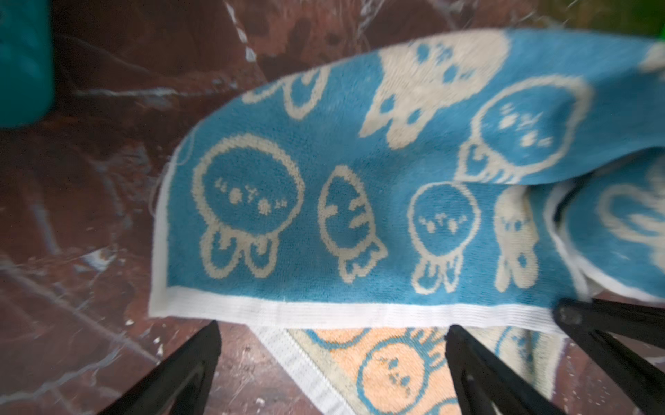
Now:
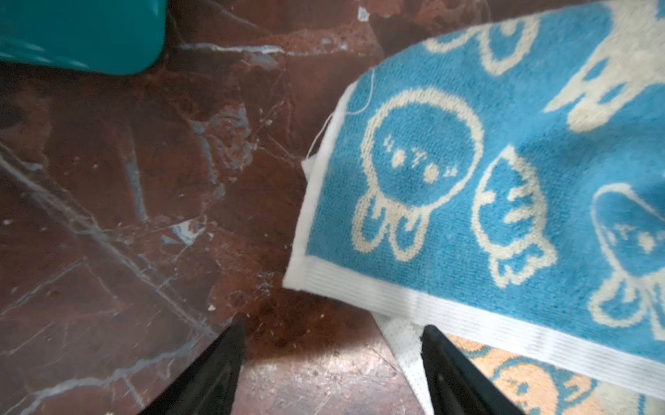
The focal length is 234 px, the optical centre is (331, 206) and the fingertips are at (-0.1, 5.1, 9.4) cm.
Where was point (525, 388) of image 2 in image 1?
[396, 362]
